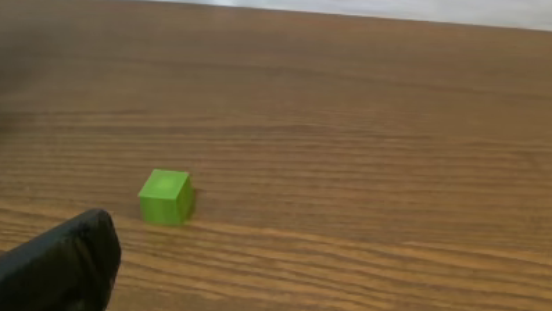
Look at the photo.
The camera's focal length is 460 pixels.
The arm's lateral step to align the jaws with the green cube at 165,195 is 11.8 centimetres left.
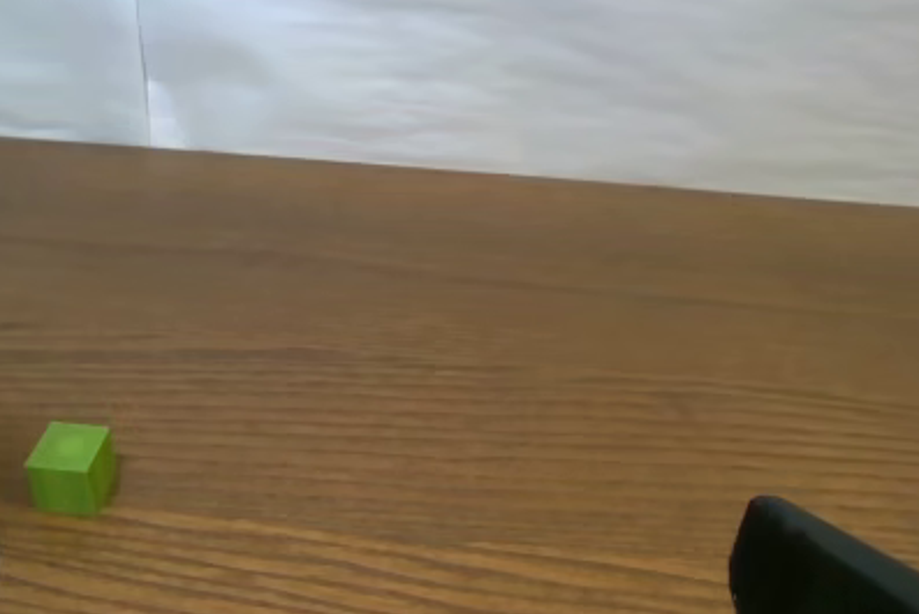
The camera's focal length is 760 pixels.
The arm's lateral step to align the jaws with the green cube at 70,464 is 11.8 centimetres left.
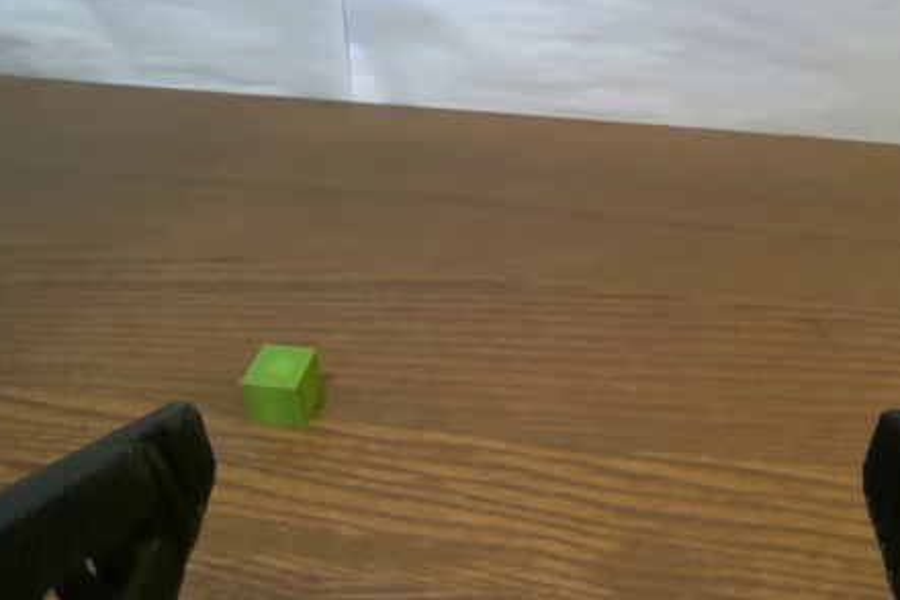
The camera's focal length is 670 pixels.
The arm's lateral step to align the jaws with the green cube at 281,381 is 11.8 centimetres left.
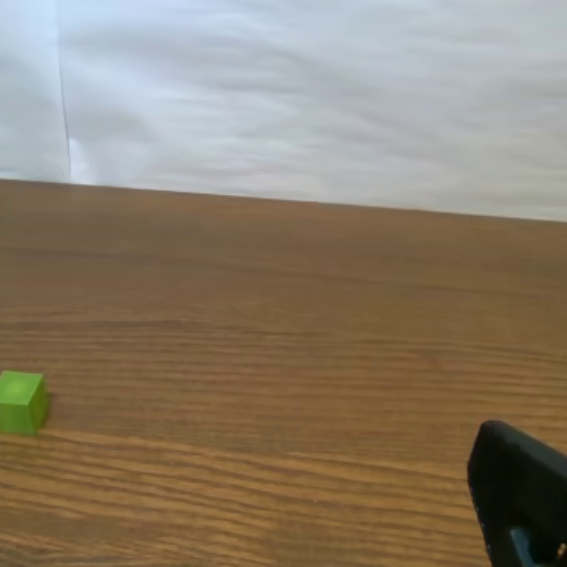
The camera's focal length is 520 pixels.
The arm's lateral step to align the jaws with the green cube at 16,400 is 11.9 centimetres left.
